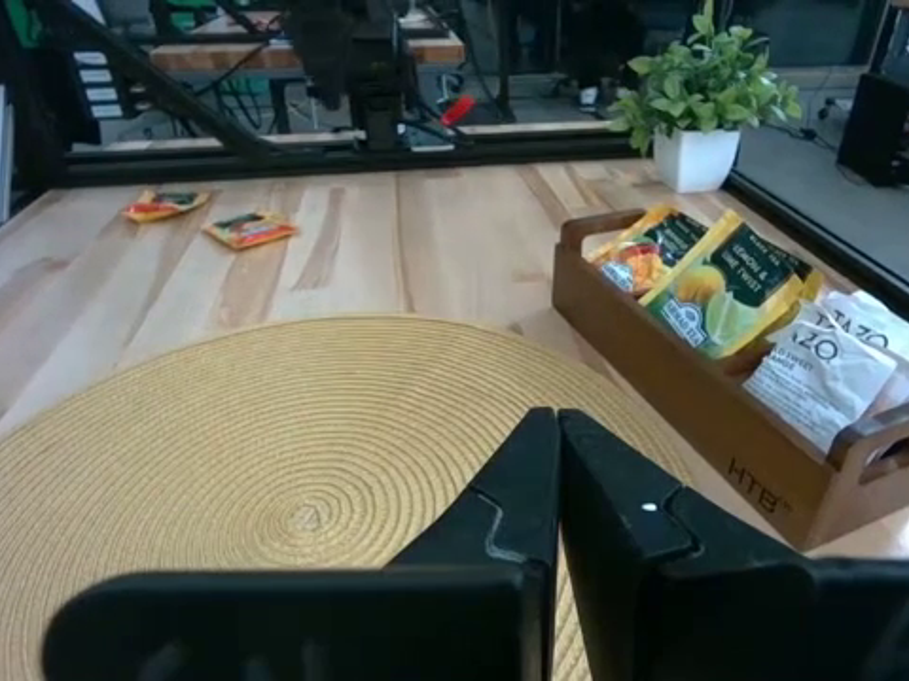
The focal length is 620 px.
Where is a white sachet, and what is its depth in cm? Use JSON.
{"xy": [820, 377], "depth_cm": 27.6}
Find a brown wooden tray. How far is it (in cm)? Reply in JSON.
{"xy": [820, 494], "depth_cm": 25.8}
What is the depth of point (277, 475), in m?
0.305
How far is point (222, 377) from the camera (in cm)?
37.4
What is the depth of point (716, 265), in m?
0.340
